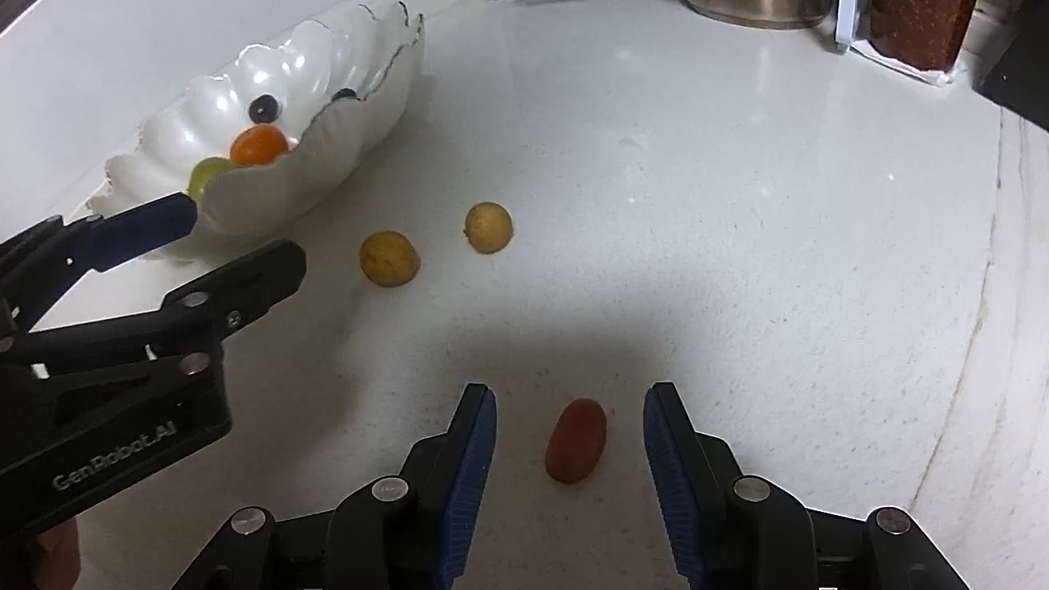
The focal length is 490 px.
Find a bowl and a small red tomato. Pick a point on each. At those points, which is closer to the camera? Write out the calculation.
Bowl: pixel (346, 123), depth: about 22.8 cm
Small red tomato: pixel (576, 439), depth: about 14.8 cm
Comparison: 14.8 < 22.8
Answer: small red tomato
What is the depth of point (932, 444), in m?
0.13
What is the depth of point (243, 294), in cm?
11.1
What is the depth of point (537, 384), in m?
0.18
